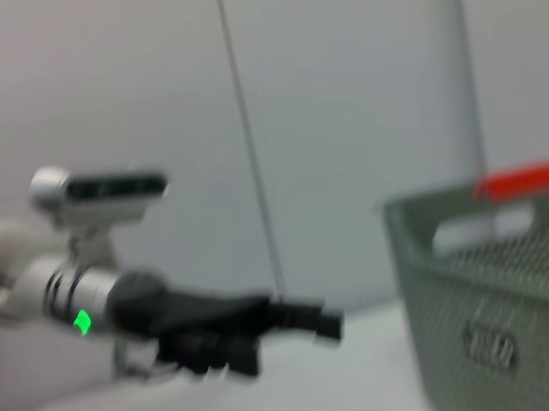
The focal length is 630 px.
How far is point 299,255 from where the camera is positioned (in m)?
0.886

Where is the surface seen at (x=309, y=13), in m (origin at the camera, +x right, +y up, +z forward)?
(0.048, 0.257, 0.853)

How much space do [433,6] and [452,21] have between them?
0.117ft

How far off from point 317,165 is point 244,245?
0.150 metres

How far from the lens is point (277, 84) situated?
85.3 cm

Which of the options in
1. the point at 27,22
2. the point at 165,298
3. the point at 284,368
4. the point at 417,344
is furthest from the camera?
the point at 27,22

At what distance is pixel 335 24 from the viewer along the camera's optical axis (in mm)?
863

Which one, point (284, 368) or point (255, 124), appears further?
point (255, 124)

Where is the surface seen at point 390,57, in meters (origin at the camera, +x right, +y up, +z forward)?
(0.162, 0.207, 0.889)

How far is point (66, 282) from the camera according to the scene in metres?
0.504

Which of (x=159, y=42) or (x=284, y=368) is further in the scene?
(x=159, y=42)

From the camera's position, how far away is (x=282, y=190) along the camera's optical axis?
0.871 metres

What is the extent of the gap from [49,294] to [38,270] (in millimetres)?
28

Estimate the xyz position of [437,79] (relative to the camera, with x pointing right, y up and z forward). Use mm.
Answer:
(234, 182, 911)

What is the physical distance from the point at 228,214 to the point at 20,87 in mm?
294

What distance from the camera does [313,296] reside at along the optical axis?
896 millimetres

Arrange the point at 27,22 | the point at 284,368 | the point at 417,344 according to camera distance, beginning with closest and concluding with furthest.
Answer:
the point at 417,344 < the point at 284,368 < the point at 27,22

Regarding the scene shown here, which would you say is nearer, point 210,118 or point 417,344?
point 417,344

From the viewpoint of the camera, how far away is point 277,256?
2.883 ft

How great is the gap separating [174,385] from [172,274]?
0.185 meters

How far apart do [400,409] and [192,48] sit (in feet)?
1.699

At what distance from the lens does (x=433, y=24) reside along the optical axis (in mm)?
899

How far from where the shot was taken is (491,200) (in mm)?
621
